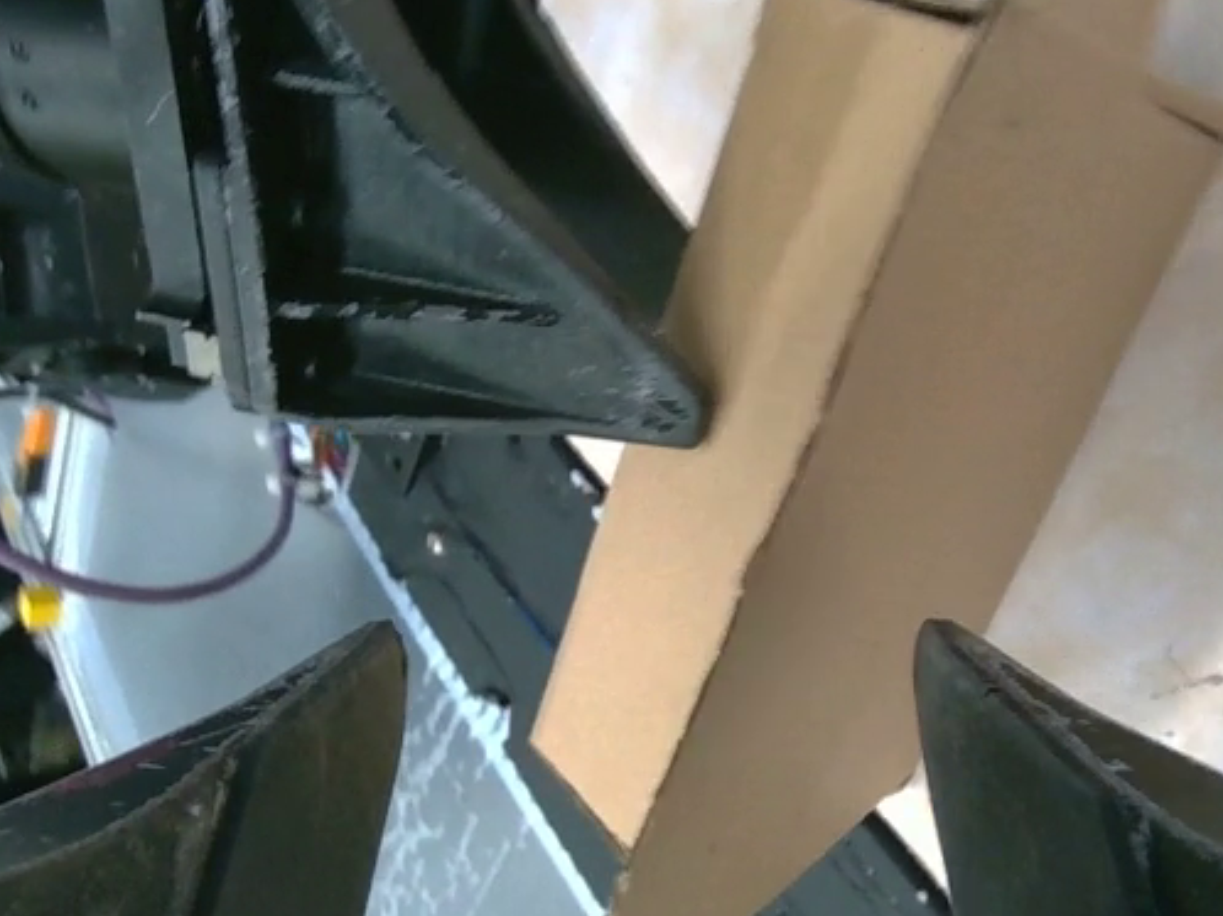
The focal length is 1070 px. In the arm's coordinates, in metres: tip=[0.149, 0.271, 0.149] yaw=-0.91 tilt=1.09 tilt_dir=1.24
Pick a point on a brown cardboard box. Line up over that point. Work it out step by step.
Brown cardboard box: pixel (966, 165)
Where the gripper would land: (1098, 567)
Offset right in the image ≈ 0.019 m (measured parallel to the ground, though from here the point appears left of the landing spot)
Offset up in the image ≈ 0.071 m
Image right, in the arm's axes = (cos(yaw), sin(yaw)) = (cos(-0.91), sin(-0.91)) = (0.614, -0.790)
Image up, in the arm's axes = (-sin(yaw), cos(yaw)) = (0.790, 0.614)
Move = offset right × image right + offset up × image up = 0.019 × (0.614, -0.790) + 0.071 × (0.790, 0.614) = (0.068, 0.029) m
Goal = tip + move = (0.149, 0.271) + (0.068, 0.029) = (0.217, 0.300) m
Length of the move = √(0.068² + 0.029²) = 0.074 m
Already lined up (within 0.02 m)? 0.074 ≥ 0.02, so no
